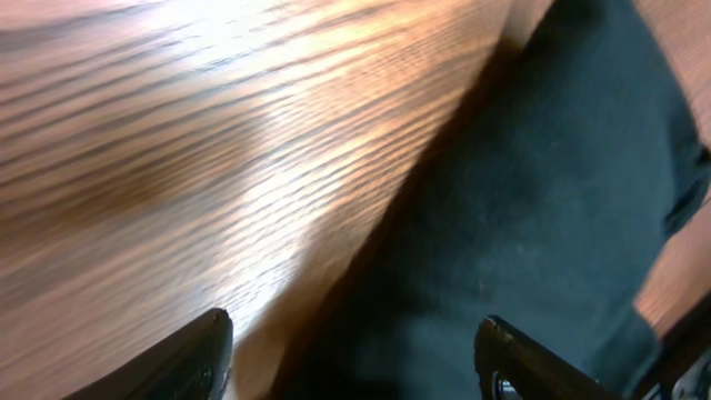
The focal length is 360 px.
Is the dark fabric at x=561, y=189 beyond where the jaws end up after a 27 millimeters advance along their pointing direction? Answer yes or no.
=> Yes.
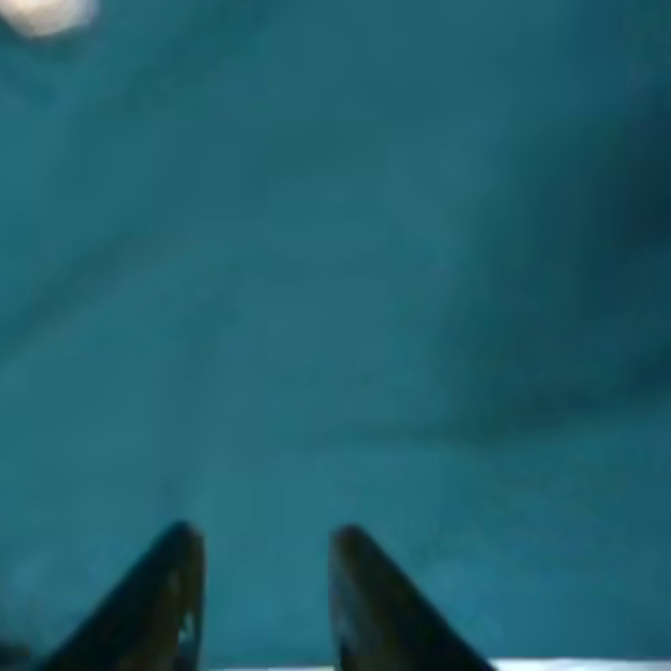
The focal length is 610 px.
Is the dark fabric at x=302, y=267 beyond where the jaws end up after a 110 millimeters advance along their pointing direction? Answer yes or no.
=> Yes.
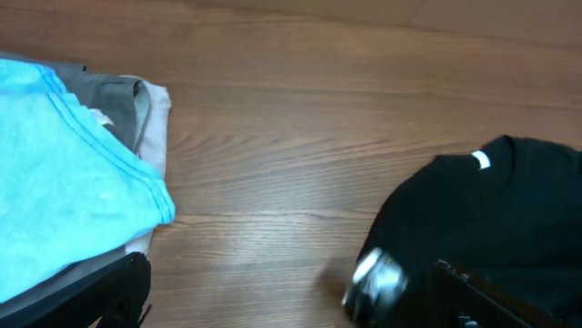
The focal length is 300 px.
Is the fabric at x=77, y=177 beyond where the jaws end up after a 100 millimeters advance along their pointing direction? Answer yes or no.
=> Yes.
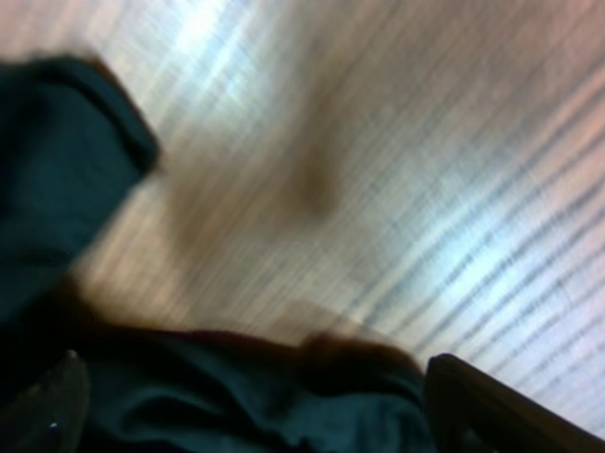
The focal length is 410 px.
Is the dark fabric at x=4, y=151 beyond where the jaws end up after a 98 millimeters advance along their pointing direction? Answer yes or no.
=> No.
